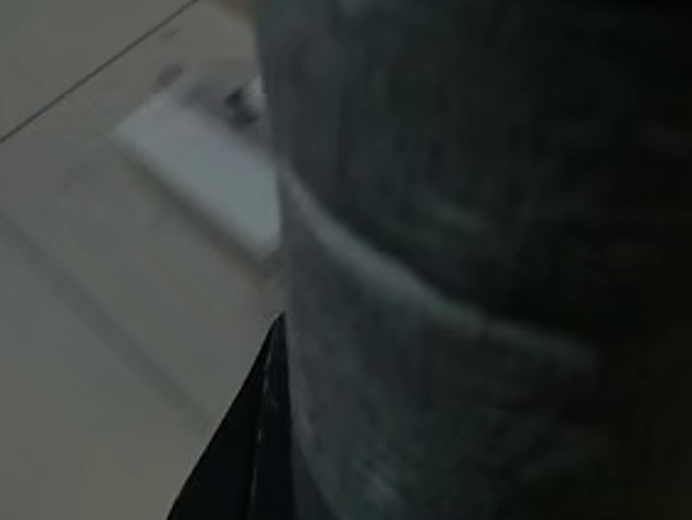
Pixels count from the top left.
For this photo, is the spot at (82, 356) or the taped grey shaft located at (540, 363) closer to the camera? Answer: taped grey shaft located at (540, 363)
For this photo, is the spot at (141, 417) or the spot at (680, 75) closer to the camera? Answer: spot at (680, 75)
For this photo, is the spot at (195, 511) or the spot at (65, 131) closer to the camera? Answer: spot at (195, 511)
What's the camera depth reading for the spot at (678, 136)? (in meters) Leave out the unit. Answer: 0.040
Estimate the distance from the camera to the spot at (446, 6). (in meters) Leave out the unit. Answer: 0.040
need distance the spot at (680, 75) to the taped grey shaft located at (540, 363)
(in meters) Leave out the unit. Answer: 0.015
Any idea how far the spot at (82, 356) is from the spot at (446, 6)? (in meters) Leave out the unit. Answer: 0.870
